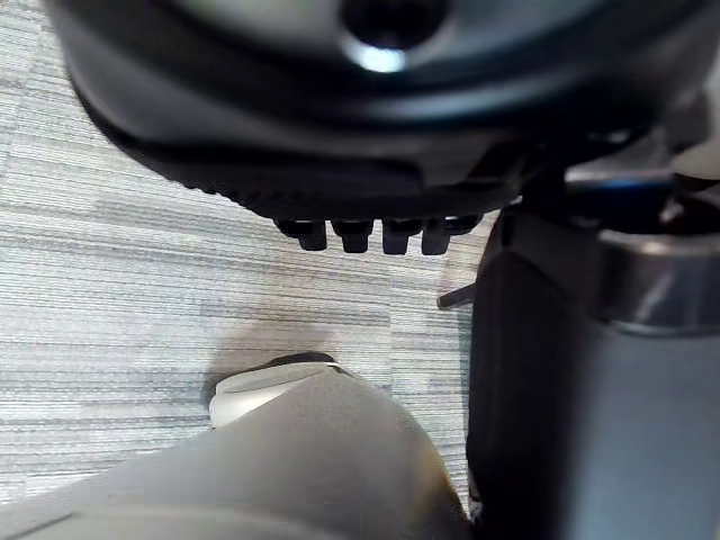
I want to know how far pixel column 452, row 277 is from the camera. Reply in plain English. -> It's about 60.6 centimeters away.
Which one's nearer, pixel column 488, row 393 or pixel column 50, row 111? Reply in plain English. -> Pretty sure it's pixel column 488, row 393.
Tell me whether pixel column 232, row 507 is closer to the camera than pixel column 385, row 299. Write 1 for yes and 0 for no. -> 1
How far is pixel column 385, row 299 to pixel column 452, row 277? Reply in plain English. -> roughly 14.0 centimeters
